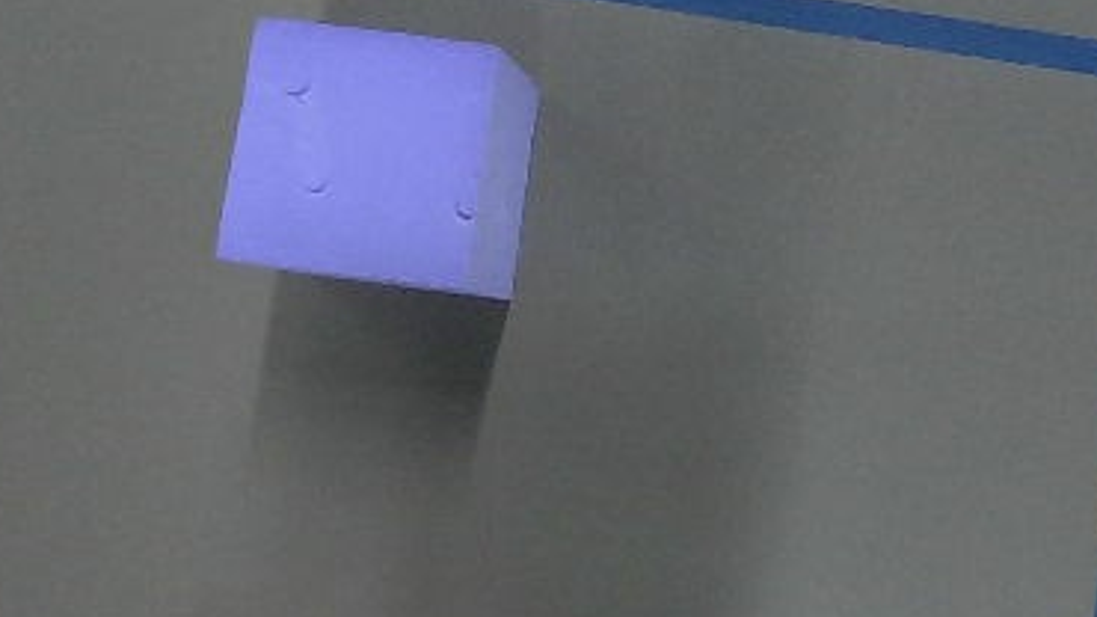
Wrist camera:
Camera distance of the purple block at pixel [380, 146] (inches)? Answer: 13.0 inches
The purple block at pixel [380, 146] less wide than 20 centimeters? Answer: yes
